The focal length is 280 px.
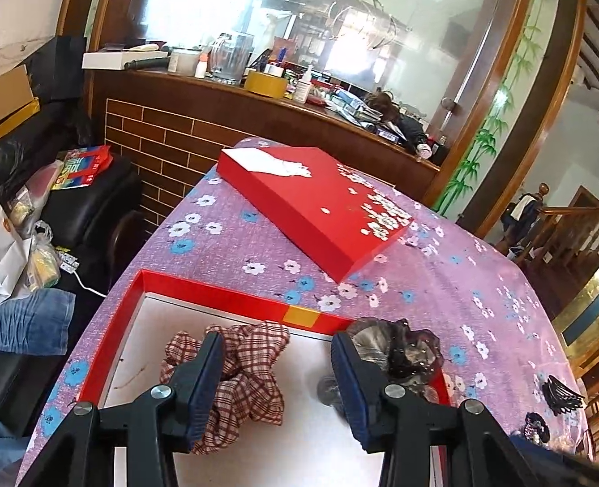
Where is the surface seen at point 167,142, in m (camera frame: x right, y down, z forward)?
(-0.385, -0.311, 0.716)

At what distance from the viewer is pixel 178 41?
2.272ft

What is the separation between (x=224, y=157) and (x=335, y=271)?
21.2 centimetres

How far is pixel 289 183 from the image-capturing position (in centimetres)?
34.6

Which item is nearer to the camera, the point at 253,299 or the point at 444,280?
the point at 253,299

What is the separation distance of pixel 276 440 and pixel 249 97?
694 millimetres

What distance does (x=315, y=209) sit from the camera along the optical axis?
12.63 inches

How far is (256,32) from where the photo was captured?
2.229 feet

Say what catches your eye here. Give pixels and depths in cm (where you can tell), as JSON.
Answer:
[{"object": "grey-black scrunchie", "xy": [398, 349], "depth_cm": 17.9}, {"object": "red plaid scrunchie", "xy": [250, 380], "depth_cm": 13.9}, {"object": "red-rimmed box", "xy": [210, 291], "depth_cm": 18.5}, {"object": "purple flowered tablecloth", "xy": [460, 290], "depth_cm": 39.6}, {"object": "black clip", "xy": [561, 391]}]

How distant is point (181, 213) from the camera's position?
0.949 feet

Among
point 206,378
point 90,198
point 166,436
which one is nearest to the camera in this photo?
point 166,436

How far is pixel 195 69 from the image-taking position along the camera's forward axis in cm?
59.3

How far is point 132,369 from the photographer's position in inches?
5.41

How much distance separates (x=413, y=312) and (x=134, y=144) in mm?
903

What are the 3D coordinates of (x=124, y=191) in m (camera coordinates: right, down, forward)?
(-0.524, -0.171, 0.701)

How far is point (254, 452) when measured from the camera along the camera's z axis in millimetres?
129

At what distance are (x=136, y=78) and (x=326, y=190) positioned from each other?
0.711m

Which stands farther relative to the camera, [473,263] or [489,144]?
[489,144]
